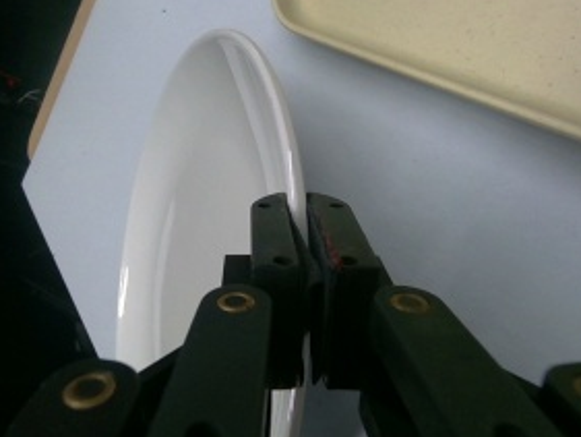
how about the plate at (197, 189), is it farther than 0.41 m from the camera
(Y/N)
Don't guess: give 'N/A' if it isn't shown. -> N.
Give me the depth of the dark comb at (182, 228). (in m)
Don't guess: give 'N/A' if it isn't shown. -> N/A
Do you have the tray in sight? (Y/N) -> Y.
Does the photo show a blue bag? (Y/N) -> N.
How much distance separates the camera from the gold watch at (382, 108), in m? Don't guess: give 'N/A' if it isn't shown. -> N/A
The spot at (98, 373) nearer to the lens than the spot at (476, 261)? (Y/N) -> Y.
